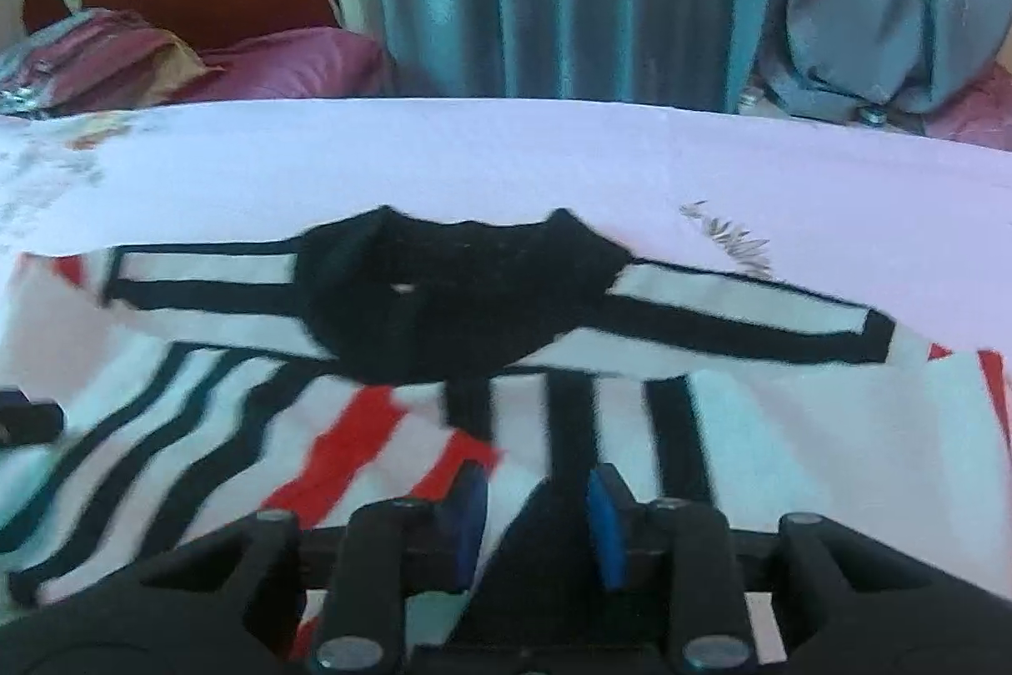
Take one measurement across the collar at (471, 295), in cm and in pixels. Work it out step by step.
True span ≈ 13.8 cm
Edge pixels: (297, 294), (601, 297)
Span in pixels = sqrt((601 - 297)^2 + (297 - 294)^2) = 304 px
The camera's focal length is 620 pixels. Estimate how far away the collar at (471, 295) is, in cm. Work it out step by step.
Depth = focal length * true span / span in pixels = 620 * 13.8 / 304 = 28.1 cm
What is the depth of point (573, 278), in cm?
26.8
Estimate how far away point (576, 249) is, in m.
0.28
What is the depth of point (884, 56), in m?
1.07
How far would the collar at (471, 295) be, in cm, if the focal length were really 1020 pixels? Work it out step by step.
Depth = focal length * true span / span in pixels = 1020 * 13.8 / 304 = 46.3 cm
